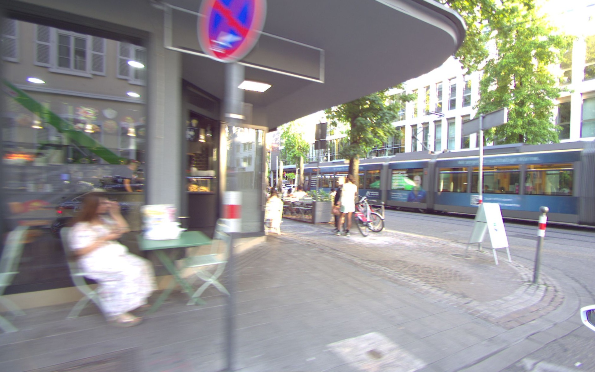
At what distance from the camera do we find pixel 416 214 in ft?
51.2

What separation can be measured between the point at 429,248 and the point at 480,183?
2.03 m

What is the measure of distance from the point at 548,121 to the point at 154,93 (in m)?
23.2

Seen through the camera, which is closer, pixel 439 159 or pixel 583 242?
pixel 583 242

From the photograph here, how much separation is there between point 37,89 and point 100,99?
2134 millimetres

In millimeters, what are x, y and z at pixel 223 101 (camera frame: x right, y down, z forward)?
(-516, -565, 2076)

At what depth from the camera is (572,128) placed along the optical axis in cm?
1993

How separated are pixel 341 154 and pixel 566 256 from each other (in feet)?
20.5

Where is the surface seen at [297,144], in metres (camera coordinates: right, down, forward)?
(-0.25, -6.20, 45.41)

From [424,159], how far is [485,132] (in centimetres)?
505

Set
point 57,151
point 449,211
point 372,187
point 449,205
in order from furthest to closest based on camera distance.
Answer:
point 372,187
point 449,211
point 449,205
point 57,151

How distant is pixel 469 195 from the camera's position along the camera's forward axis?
1492 cm

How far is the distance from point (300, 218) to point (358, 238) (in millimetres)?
4276

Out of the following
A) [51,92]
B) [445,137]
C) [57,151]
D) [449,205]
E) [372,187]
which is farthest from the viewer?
[445,137]

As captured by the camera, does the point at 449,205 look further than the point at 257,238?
Yes

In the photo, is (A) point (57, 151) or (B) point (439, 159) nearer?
(A) point (57, 151)

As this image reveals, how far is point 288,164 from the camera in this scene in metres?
53.5

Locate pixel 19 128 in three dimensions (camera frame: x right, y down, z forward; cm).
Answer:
(-1095, -223, 1193)

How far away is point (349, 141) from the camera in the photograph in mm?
10756

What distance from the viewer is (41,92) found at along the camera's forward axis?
40.2 ft

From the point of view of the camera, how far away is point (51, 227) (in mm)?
6367

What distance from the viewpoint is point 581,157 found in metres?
11.4

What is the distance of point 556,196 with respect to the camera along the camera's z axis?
11991mm
